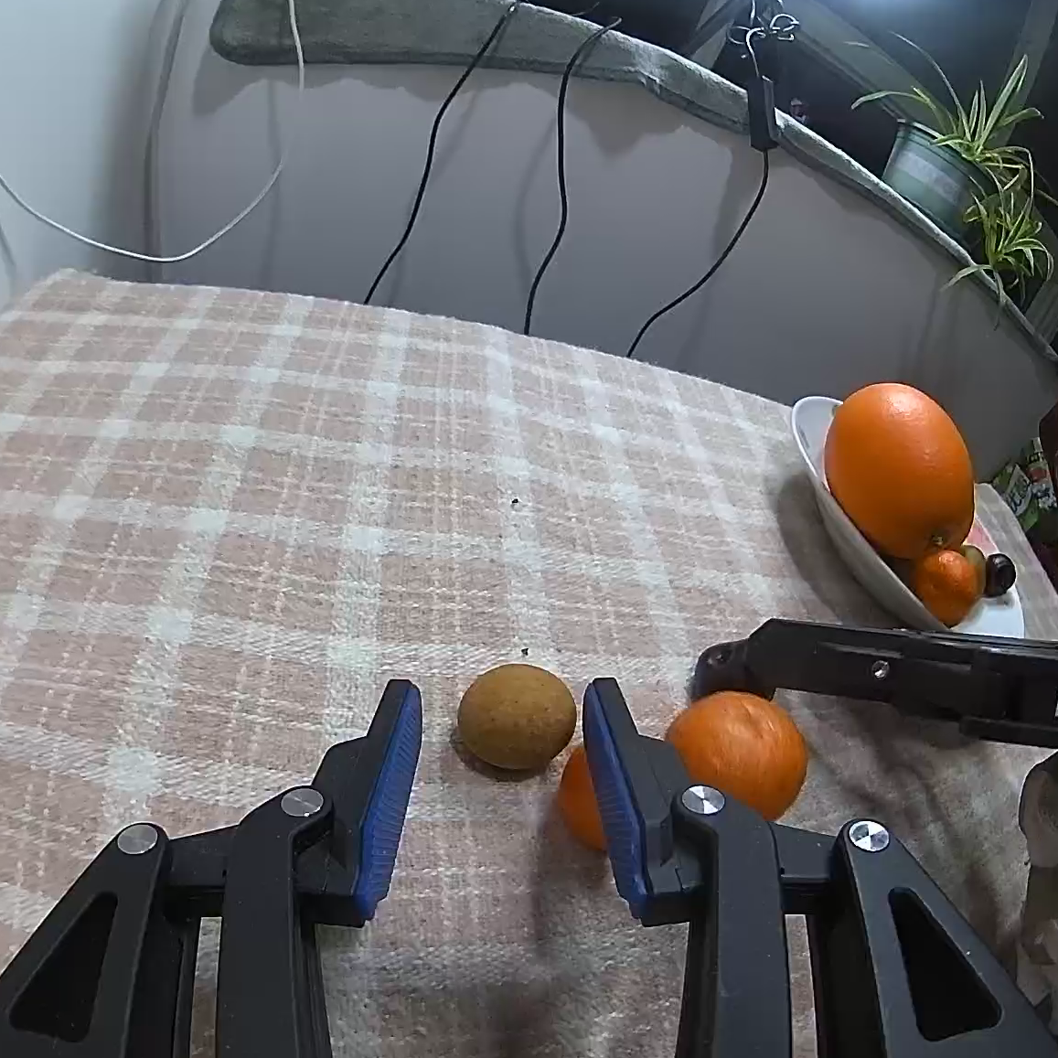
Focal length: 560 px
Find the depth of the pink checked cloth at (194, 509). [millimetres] Maybe 150mm.
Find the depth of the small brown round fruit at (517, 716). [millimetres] Maybe 120mm.
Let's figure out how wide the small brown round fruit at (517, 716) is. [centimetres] Looks like 2.6cm.
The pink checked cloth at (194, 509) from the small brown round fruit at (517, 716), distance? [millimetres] It's about 112mm.
